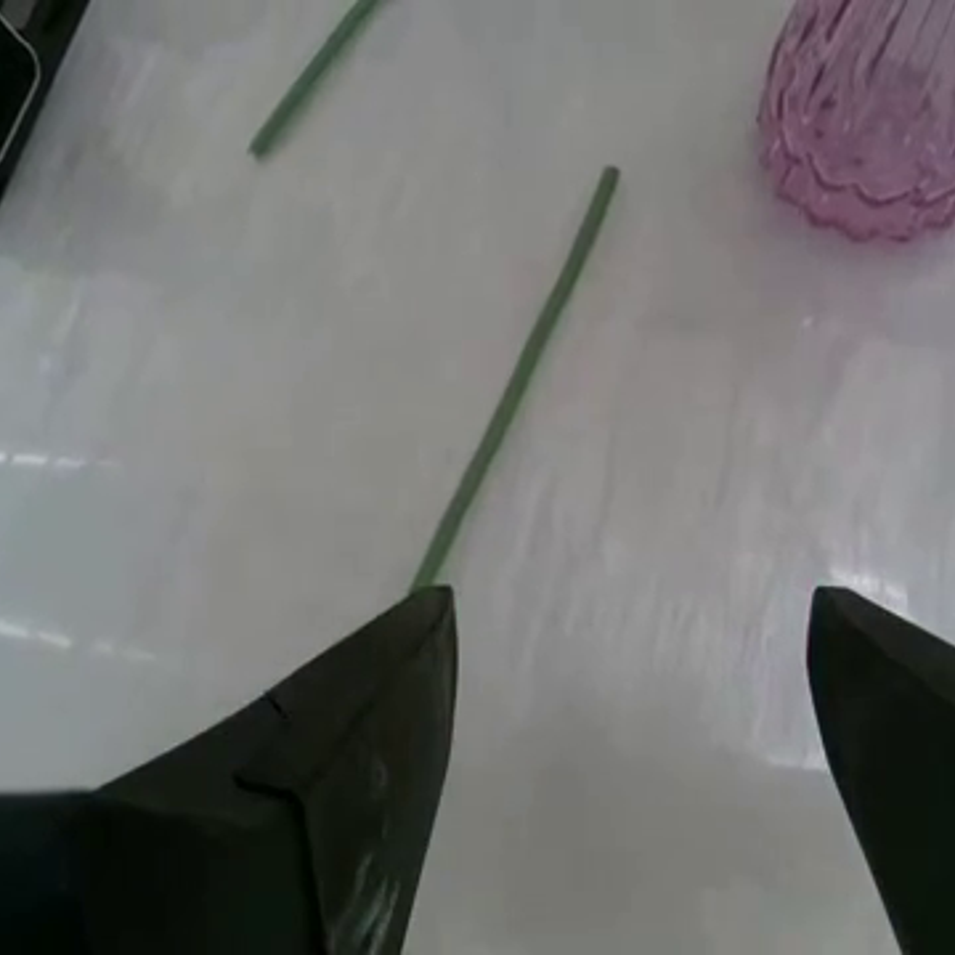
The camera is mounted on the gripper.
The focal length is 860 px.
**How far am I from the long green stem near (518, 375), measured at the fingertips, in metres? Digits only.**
0.138

